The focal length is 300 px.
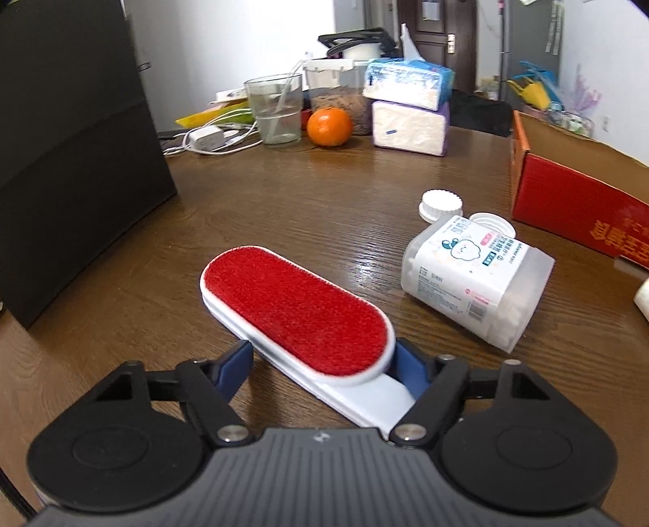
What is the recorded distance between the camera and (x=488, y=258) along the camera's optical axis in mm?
154

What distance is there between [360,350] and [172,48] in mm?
4085

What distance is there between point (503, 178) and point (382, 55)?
0.27 meters

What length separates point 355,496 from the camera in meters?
0.04

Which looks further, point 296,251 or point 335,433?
point 296,251

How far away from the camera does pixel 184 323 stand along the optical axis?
0.634 ft

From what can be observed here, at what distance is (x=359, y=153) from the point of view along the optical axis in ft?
1.26

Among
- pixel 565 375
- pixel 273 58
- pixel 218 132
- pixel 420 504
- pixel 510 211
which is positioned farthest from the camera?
pixel 273 58

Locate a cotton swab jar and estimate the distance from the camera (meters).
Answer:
(475, 280), 0.146 meters

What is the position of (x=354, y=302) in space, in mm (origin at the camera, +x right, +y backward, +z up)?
(16, -152, -16)

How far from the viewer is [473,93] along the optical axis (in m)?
3.44

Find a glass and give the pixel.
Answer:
[276,110]

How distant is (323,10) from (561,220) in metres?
2.71

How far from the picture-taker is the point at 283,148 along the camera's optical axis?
0.42 metres

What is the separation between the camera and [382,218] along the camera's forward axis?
0.27m

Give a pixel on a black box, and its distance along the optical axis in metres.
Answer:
(73,162), 0.211 metres

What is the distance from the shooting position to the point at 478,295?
14.5 cm

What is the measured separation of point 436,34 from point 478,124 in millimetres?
3243

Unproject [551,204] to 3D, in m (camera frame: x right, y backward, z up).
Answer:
(0.210, -0.217, 0.061)

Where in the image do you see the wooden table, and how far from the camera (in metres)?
[325,203], 0.292 metres

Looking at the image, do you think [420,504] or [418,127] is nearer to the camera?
[420,504]
